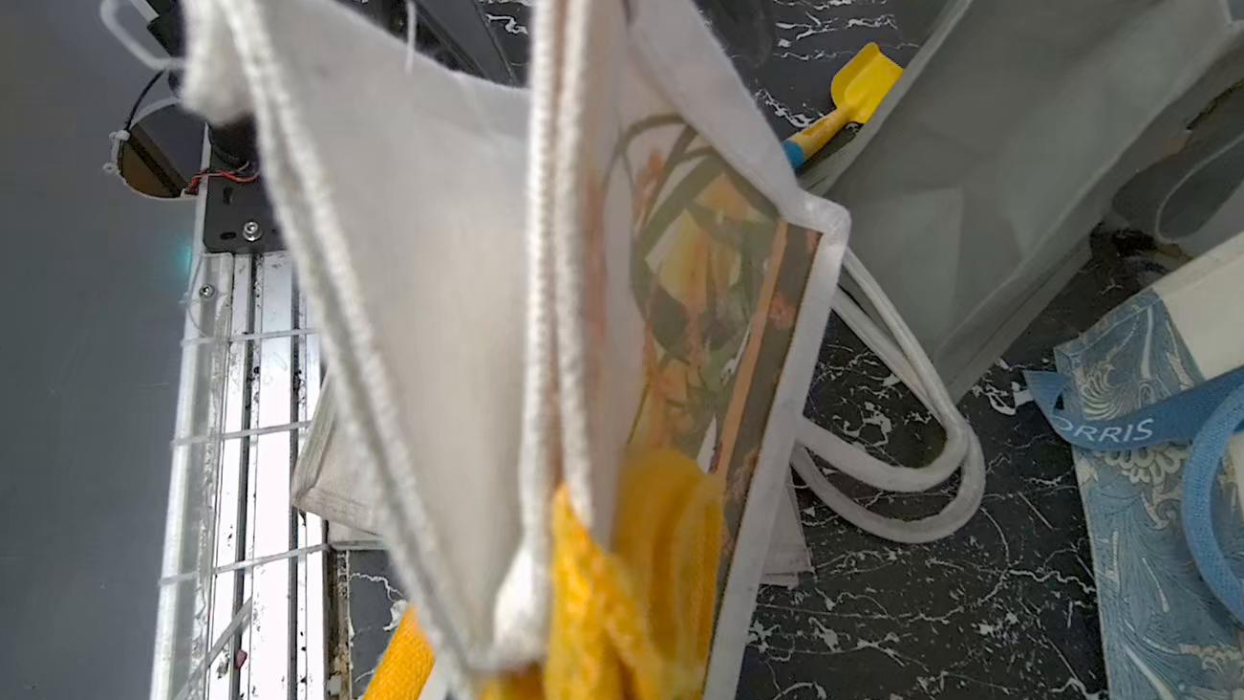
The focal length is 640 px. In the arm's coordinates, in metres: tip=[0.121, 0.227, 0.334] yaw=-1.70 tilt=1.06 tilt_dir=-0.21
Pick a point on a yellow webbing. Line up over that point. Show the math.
Yellow webbing: at (594, 623)
Spot straight below the gripper: (489, 696)
Gap right in the image: about -0.004 m
Gap up in the image: about -0.003 m
Image right, in the arm's axes = (cos(yaw), sin(yaw)) = (cos(-1.70), sin(-1.70)) = (-0.129, -0.992)
Image up, in the arm's axes = (-sin(yaw), cos(yaw)) = (0.992, -0.129)
Move = gap right * image right + gap up * image up = -0.004 * (-0.129, -0.992) + (-0.003) * (0.992, -0.129) = (-0.002, 0.004) m
New position = tip + move = (0.121, 0.227) + (-0.002, 0.004) = (0.119, 0.231) m
Length of the move = sqrt((-0.002)^2 + 0.004^2) = 0.004 m
Lined up before the move (within 0.02 m)? 0.004 < 0.02, so yes
